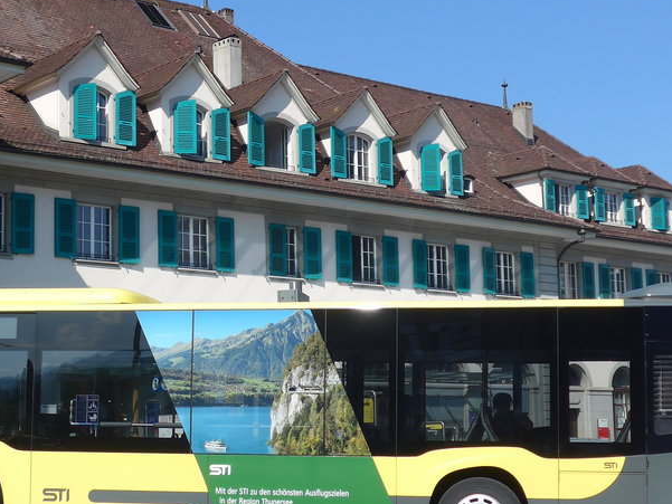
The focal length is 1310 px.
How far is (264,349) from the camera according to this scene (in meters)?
15.3

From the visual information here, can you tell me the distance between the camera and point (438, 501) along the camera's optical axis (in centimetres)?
1481

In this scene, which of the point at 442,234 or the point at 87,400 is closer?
the point at 87,400

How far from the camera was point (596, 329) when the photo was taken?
48.9ft

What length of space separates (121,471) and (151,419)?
70 cm

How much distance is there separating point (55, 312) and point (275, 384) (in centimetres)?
290

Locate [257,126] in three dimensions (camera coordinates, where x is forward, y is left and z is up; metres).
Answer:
(35.64, 2.13, 3.40)

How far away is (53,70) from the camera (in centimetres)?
3178

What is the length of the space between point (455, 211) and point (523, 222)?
3435mm

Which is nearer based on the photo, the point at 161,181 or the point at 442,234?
the point at 161,181

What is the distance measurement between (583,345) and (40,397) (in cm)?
639

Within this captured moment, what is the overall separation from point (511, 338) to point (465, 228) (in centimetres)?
2567

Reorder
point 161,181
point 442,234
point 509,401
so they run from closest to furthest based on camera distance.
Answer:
point 509,401 → point 161,181 → point 442,234

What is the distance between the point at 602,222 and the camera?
46946mm

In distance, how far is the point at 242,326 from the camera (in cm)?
1533

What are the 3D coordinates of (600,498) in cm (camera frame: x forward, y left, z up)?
(1451, -290, -271)

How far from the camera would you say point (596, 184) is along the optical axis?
46.9 m

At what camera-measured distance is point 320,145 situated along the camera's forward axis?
37831mm

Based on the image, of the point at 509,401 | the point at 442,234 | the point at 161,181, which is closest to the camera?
the point at 509,401

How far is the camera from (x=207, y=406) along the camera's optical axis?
15.2 meters

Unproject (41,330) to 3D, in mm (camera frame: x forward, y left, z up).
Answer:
(15762, 3575, -950)

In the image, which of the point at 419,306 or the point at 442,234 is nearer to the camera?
the point at 419,306

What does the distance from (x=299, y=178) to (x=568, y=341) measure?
21.6 m
